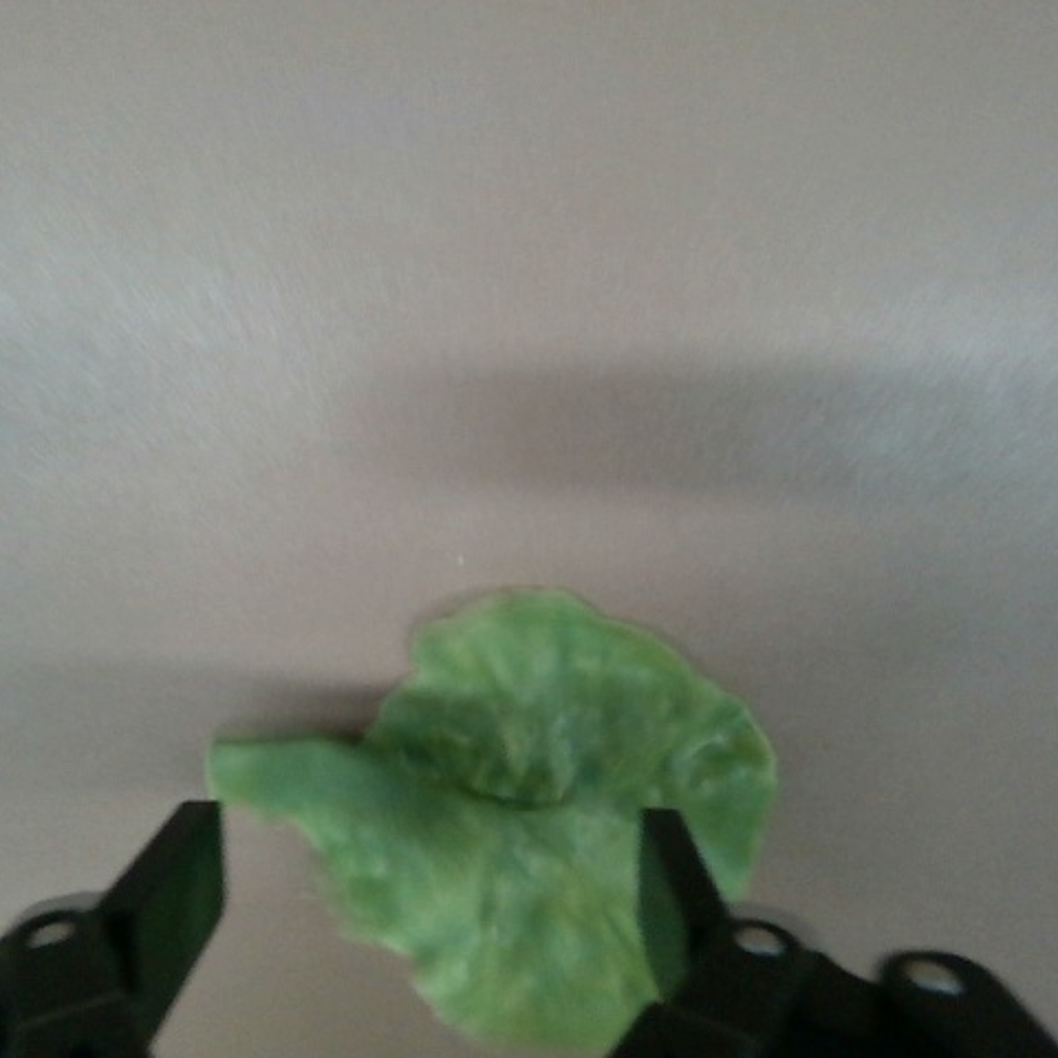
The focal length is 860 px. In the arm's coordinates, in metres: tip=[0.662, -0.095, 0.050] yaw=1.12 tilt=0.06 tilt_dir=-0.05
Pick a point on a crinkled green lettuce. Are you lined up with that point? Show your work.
Crinkled green lettuce: pixel (474, 827)
Going straight down, the gripper lands at: (439, 757)
Gap right in the picture ≈ 0.009 m
Gap up in the picture ≈ -0.018 m
Picture right, in the arm's axes = (cos(yaw), sin(yaw)) = (cos(1.12), sin(1.12)) = (0.436, 0.900)
Picture up, in the arm's axes = (-sin(yaw), cos(yaw)) = (-0.900, 0.436)
Move = gap right · picture right + gap up · picture up = 0.009 · (0.436, 0.900) + (-0.018) · (-0.900, 0.436) = (0.020, 0.000) m
New position = tip + move = (0.662, -0.095) + (0.020, 0.000) = (0.682, -0.095) m
Length of the move = √(0.020² + 0.000²) = 0.02000 m
Lined up (within 0.02 m)? 0.02000 ≥ 0.02, so no
